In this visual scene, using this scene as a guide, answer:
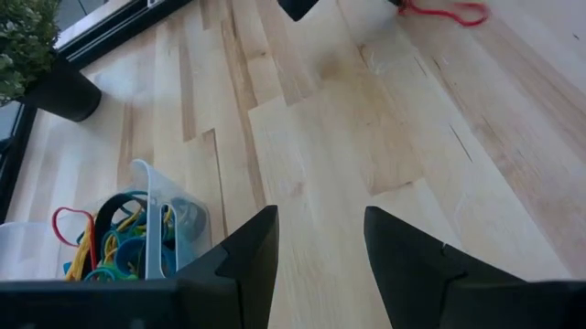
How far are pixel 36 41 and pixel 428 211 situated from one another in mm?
452

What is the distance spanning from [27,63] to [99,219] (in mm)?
225

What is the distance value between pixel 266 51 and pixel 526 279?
323 mm

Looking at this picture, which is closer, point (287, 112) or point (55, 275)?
point (287, 112)

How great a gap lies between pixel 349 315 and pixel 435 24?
0.27 metres

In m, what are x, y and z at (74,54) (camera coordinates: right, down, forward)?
(-0.391, -0.200, 0.519)

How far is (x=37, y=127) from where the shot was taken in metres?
0.50

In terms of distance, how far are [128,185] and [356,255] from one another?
11.09 inches

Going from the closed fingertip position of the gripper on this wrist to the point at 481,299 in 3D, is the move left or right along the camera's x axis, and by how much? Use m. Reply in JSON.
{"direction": "right", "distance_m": 0.021}

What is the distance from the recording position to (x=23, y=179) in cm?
44.9

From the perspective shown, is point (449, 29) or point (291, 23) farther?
point (291, 23)

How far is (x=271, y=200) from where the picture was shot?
0.27m

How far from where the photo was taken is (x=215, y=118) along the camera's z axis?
341 mm

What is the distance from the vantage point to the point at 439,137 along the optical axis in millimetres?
233

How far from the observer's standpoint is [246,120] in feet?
1.05

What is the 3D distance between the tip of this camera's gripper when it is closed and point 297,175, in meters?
0.16

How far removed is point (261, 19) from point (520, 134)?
0.32 meters

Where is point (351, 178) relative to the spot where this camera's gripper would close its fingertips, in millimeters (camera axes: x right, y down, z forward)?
(36, -10, 138)

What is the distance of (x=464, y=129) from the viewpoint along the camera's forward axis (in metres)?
0.23

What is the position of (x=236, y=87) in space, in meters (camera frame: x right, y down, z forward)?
(-0.069, -0.094, 0.349)

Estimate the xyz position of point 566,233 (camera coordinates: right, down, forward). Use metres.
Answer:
(0.164, 0.040, 0.178)

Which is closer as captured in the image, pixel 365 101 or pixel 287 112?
pixel 365 101

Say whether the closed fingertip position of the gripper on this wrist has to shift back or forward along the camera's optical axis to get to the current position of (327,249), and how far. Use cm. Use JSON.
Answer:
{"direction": "forward", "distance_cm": 12.1}

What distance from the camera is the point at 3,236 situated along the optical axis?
16.07 inches

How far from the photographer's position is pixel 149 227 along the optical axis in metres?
0.20

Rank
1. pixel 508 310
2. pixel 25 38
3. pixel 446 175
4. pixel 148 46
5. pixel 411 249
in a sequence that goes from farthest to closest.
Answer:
pixel 148 46
pixel 25 38
pixel 446 175
pixel 411 249
pixel 508 310

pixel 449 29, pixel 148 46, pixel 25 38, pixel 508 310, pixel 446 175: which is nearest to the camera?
pixel 508 310
